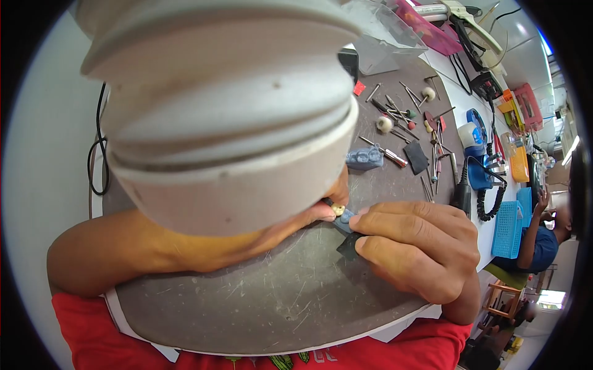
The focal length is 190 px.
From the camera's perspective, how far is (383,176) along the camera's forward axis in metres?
0.18

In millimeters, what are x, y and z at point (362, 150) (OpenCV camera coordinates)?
(58, -36, 151)

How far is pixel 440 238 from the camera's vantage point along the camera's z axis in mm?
84

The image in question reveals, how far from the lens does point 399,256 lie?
8.5cm

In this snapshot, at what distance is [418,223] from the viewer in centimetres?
9.1

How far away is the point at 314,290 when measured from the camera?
0.511 feet

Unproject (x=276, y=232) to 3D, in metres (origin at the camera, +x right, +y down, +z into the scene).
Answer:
(-0.011, 0.025, 0.117)

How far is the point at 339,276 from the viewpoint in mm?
162

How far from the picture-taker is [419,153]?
0.19 meters

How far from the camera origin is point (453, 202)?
18.6cm

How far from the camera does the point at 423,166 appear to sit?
186mm

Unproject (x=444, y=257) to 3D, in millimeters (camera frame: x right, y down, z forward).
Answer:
(89, 38, 81)
